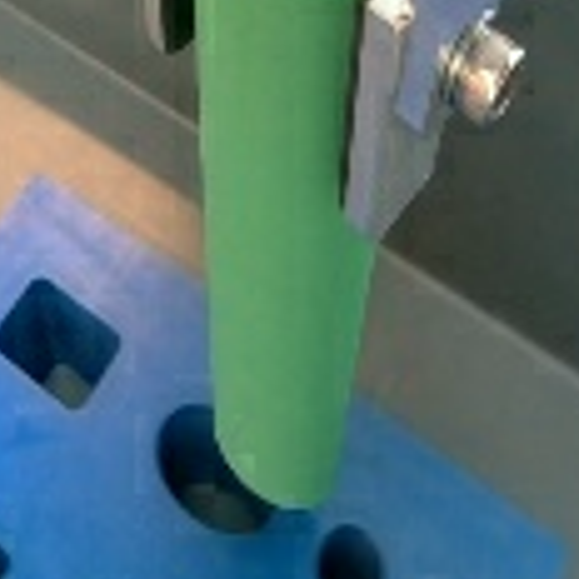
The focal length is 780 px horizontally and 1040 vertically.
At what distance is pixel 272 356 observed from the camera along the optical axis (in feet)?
0.576

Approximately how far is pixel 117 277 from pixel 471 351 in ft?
0.525

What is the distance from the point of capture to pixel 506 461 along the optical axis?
1.092ft

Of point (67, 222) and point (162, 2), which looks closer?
point (162, 2)

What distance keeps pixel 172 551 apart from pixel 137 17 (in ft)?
0.721

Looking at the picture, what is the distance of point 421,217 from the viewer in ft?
1.176

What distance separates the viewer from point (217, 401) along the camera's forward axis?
203 millimetres

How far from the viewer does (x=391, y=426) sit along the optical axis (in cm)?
27.9

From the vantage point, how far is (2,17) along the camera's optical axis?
43.1cm

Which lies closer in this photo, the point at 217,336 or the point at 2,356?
the point at 217,336

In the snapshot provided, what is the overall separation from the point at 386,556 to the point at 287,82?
161mm

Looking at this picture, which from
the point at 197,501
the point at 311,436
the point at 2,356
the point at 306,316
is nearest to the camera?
the point at 306,316

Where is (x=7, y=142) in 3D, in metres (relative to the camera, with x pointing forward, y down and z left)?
(0.390, -0.057, 0.145)

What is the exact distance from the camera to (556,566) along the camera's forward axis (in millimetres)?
262

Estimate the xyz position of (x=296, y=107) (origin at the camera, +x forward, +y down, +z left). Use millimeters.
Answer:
(133, -23, -1)

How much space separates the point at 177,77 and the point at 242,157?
0.863ft

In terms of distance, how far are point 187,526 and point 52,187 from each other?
12.5 centimetres

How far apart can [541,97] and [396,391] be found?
109mm

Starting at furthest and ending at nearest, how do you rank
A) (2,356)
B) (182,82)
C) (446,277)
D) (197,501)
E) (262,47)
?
(182,82) → (446,277) → (197,501) → (2,356) → (262,47)

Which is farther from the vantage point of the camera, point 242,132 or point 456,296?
point 456,296

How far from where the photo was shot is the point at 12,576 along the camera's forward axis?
9.68 inches

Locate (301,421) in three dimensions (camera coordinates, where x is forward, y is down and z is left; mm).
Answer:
(191, 24, -3)

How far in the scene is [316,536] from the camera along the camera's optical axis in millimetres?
260
